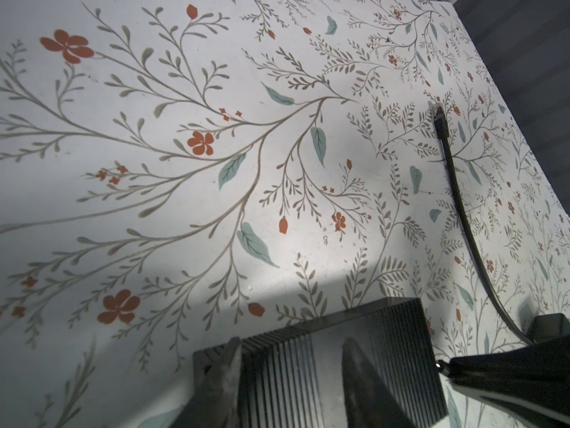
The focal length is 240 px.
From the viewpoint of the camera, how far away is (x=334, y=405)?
114 mm

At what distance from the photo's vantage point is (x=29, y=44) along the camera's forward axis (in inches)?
4.68

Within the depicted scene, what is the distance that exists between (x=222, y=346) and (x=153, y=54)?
0.528ft

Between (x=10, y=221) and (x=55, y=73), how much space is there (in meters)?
0.070

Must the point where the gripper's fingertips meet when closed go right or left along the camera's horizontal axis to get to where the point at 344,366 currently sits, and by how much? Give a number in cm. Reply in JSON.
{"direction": "right", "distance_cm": 2.0}

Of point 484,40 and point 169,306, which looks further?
point 484,40

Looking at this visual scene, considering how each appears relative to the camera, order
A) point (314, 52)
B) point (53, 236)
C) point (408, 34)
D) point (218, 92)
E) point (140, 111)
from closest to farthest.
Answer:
point (53, 236) → point (140, 111) → point (218, 92) → point (314, 52) → point (408, 34)

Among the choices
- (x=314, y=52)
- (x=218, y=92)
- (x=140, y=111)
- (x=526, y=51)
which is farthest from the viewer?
(x=526, y=51)

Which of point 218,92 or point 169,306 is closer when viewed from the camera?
point 169,306

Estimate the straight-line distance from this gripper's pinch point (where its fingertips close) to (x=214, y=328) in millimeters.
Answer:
48

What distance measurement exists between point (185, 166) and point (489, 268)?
323 millimetres

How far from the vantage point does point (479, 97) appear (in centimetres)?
38.7

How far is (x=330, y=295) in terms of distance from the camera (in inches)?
6.31

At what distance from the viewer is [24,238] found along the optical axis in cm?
10.1

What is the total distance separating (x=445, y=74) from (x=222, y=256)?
15.96 inches

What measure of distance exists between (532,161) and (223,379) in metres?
0.609

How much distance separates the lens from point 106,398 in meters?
0.099

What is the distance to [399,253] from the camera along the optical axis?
201mm

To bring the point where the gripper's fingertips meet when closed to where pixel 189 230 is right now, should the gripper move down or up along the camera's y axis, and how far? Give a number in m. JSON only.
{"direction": "up", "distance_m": 0.043}

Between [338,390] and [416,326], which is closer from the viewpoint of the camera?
[338,390]

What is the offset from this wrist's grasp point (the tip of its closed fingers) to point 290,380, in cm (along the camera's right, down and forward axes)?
(0.1, 1.9, 1.4)

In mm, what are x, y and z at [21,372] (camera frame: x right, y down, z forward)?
(-97, 54, 91)

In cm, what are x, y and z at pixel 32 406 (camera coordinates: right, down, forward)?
(-9.2, 6.5, 9.0)

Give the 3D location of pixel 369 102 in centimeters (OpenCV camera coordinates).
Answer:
(8.6, -10.5, 23.9)

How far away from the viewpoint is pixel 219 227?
0.138 m

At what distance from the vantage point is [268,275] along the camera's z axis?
0.144 m

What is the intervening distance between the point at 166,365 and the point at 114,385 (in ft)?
0.063
